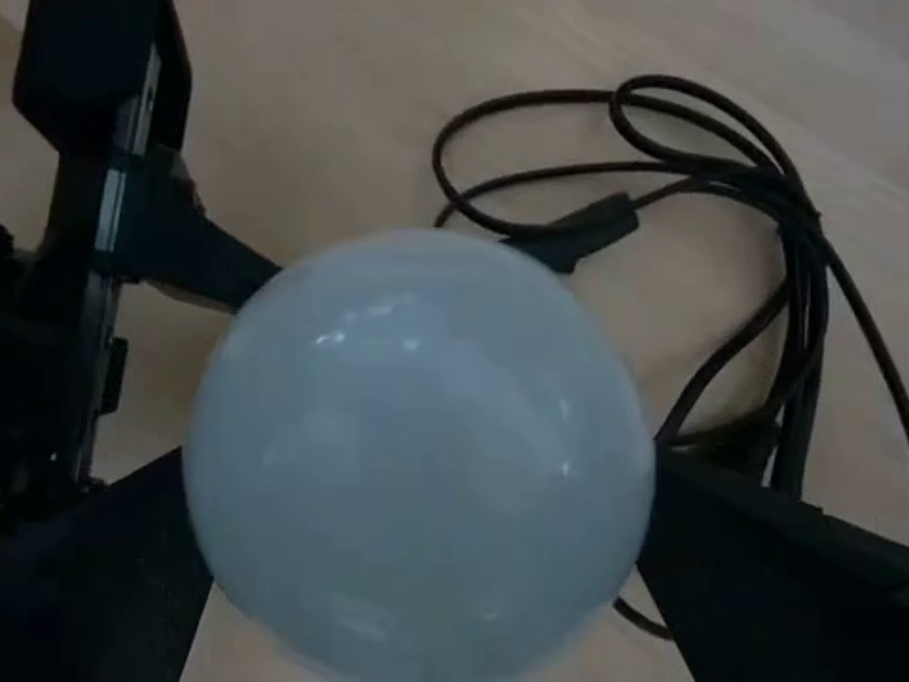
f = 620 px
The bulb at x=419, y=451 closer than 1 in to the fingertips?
No.
